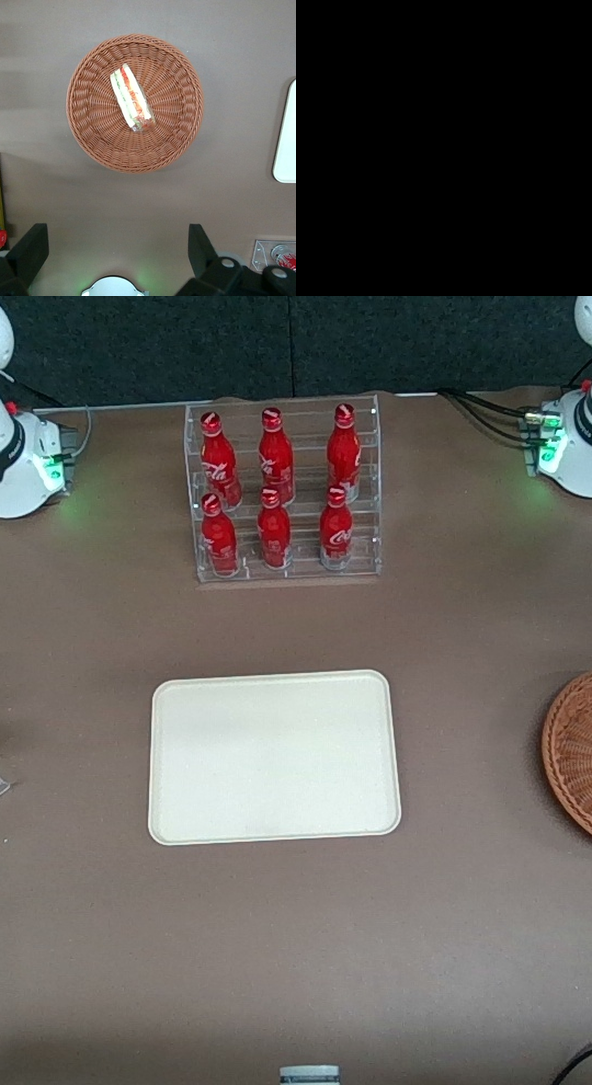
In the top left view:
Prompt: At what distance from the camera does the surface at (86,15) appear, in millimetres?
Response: 511 millimetres

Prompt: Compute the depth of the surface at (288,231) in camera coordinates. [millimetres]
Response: 673 millimetres

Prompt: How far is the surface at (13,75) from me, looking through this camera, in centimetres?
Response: 53.3 centimetres

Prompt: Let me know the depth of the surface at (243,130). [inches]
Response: 23.3 inches

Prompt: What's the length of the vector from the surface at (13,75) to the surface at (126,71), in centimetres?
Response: 26.5 centimetres

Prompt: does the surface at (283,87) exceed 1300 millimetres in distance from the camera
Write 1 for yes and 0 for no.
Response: 0

